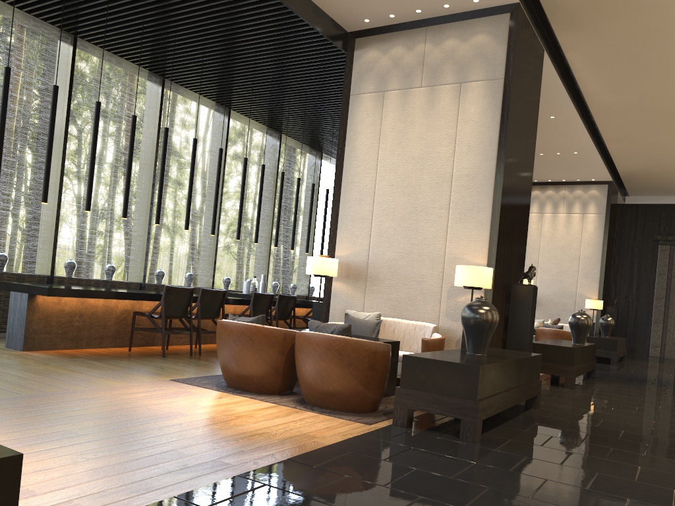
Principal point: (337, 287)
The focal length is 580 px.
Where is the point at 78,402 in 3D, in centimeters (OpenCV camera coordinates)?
(-178, 79, 401)

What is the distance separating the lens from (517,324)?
21.5ft

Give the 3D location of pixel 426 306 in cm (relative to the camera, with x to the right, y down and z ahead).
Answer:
(100, 21, 658)

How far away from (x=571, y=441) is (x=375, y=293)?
3.13 metres

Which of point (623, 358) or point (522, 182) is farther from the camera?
point (623, 358)

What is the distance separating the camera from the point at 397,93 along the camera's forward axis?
6919mm

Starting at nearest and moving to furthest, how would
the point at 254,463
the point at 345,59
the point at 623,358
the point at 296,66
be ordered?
the point at 254,463 → the point at 345,59 → the point at 296,66 → the point at 623,358

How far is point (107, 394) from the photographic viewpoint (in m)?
4.36

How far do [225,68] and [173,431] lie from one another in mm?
6267

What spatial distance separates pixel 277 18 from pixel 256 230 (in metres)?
3.48

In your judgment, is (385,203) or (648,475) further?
(385,203)

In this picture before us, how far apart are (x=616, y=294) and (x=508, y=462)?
575 inches

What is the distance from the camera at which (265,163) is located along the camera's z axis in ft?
36.8

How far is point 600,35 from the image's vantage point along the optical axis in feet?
23.6

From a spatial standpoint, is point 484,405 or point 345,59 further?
point 345,59

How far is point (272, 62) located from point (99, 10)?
2181 mm

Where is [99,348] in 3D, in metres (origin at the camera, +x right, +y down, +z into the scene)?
(-2.81, 0.72, 6.90)

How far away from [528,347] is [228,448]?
4247 mm

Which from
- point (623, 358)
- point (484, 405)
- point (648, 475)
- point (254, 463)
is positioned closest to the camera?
point (254, 463)

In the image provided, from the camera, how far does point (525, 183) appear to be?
6.97 meters

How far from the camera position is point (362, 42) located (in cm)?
721

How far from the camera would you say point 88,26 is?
23.9ft

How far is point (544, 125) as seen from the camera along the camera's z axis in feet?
33.5
